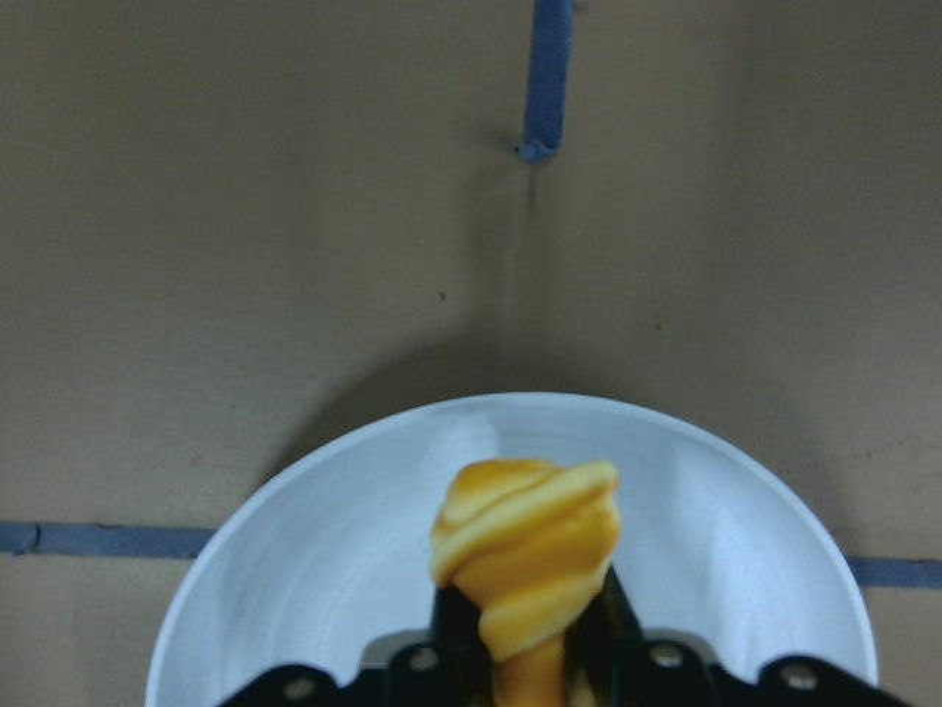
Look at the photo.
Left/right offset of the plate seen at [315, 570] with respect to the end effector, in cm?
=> Left by 5.7 cm.
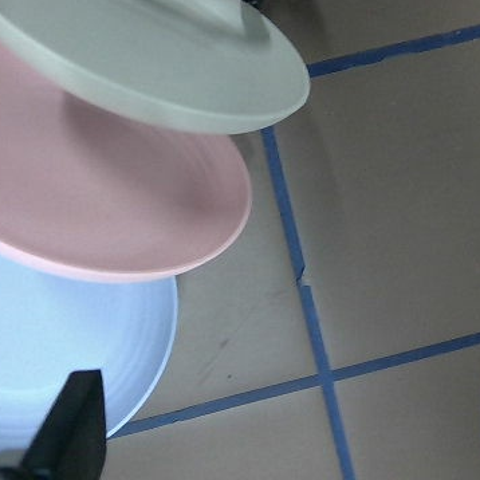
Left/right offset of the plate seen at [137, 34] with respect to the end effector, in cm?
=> Left by 7.5 cm.
